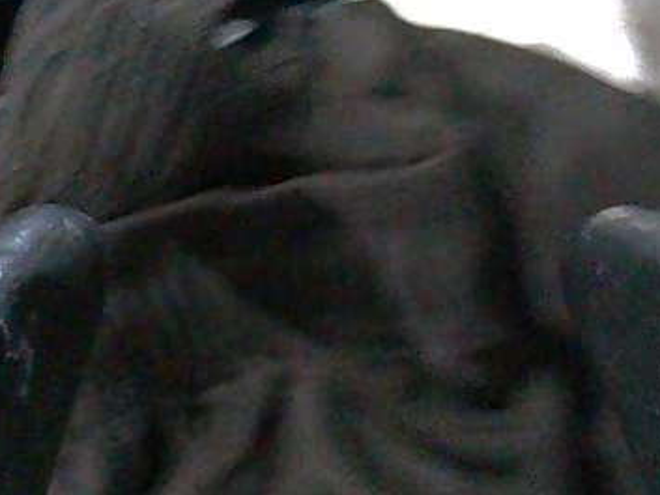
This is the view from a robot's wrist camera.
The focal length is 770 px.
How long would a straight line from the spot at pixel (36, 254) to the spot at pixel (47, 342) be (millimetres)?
9 millimeters.
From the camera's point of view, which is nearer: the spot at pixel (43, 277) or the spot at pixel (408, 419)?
The spot at pixel (43, 277).
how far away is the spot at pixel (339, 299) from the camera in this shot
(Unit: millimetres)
157 millimeters.
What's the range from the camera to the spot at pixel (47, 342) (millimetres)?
79 millimeters.
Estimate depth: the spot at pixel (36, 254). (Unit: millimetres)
80 millimeters.
